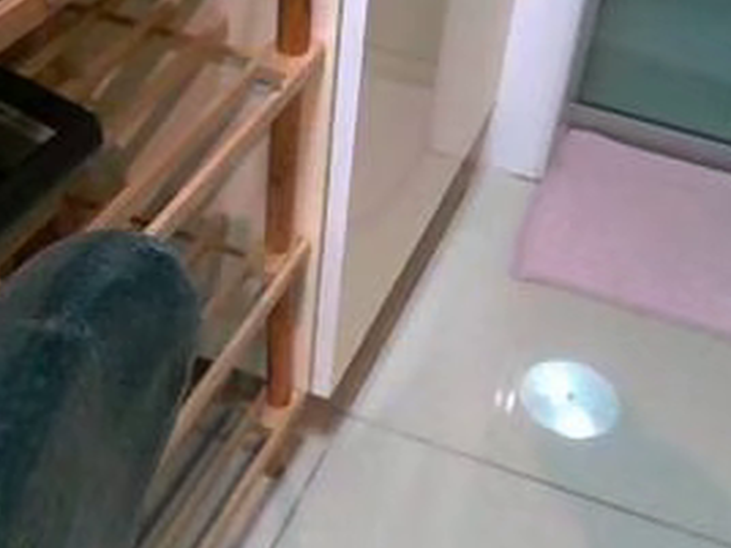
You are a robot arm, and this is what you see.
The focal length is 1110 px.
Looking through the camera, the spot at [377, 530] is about 0.98 m away.
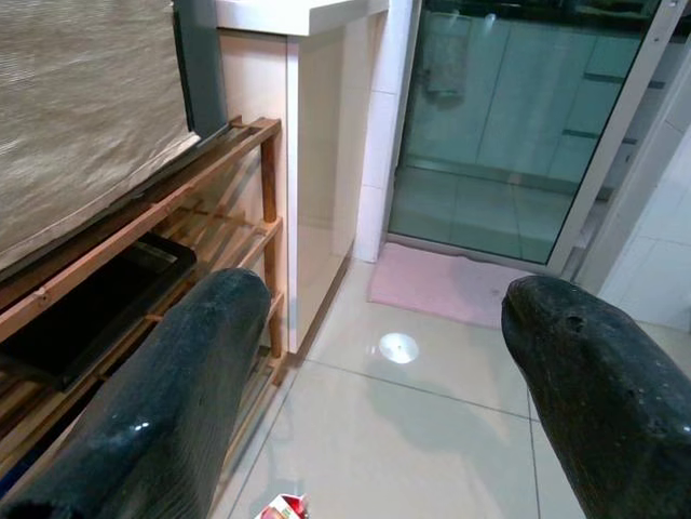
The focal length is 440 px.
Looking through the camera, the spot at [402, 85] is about 1.11 m away.
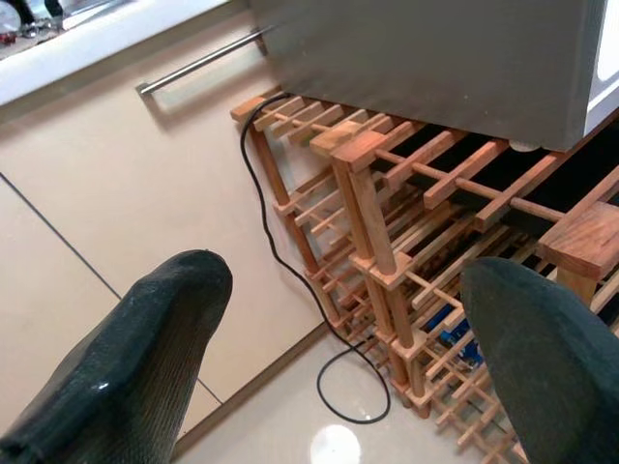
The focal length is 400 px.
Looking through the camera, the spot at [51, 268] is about 0.53 m away.
